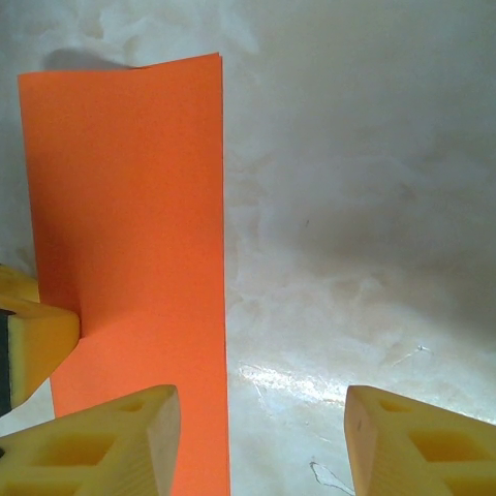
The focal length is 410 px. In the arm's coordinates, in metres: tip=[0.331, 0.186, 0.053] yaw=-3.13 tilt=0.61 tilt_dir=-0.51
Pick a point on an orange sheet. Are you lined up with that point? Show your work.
Orange sheet: pixel (123, 144)
Going straight down, the gripper lands at: (331, 344)
Offset right in the image ~ -0.085 m
Offset up in the image ~ 0.067 m
Image right, in the arm's axes = (cos(yaw), sin(yaw)) = (cos(-3.13), sin(-3.13)) = (-1.000, -0.012)
Image up, in the arm's axes = (-sin(yaw), cos(yaw)) = (0.012, -1.000)
Move = offset right * image right + offset up * image up = -0.085 * (-1.000, -0.012) + 0.067 * (0.012, -1.000) = (0.086, -0.066) m
Target = tip + move = (0.331, 0.186) + (0.086, -0.066) = (0.417, 0.120) m
Distance to move = sqrt(0.086**2 + (-0.066)**2) = 0.108 m
Lined up (within 0.02 m)? 0.108 >= 0.02, so no
